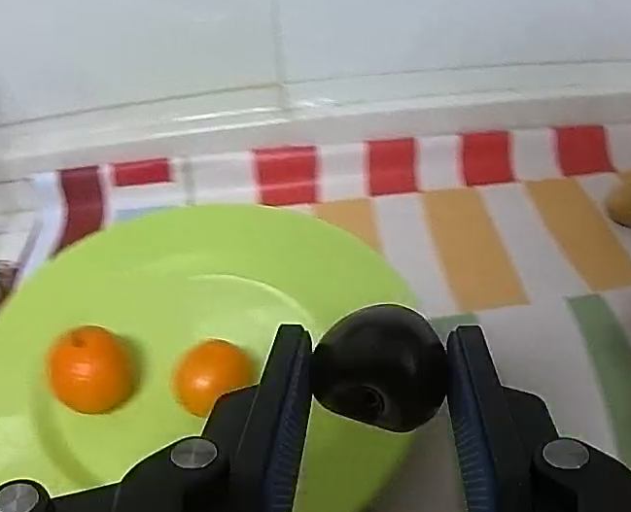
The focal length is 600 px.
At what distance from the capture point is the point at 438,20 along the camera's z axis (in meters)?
0.354

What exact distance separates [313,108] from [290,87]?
21 millimetres

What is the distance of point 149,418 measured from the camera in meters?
0.256

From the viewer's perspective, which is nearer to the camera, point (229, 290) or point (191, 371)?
point (191, 371)

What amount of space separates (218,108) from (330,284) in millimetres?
153

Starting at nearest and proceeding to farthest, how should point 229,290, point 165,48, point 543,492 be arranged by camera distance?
1. point 543,492
2. point 229,290
3. point 165,48

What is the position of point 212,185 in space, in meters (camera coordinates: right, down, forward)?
(-0.067, -0.045, 0.383)

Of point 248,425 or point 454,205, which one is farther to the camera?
point 454,205

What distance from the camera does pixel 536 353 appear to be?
0.269 m

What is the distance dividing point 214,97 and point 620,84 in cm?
29.0

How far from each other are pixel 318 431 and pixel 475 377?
0.498 feet

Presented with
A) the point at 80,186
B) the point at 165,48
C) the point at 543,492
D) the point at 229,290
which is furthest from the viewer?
the point at 80,186

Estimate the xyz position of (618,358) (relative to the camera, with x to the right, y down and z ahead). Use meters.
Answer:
(0.144, 0.053, 0.259)

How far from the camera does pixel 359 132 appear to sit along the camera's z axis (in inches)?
15.04

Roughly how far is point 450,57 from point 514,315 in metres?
0.181

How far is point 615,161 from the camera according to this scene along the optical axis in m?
0.382

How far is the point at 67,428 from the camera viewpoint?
250 millimetres

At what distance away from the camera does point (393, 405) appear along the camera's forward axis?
11.2 cm

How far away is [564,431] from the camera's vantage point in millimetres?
234

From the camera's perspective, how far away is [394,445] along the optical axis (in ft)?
0.726

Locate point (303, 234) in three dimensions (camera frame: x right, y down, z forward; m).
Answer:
(-0.006, -0.011, 0.323)

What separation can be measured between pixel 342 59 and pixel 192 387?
23.0 centimetres

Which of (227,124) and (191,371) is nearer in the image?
(191,371)
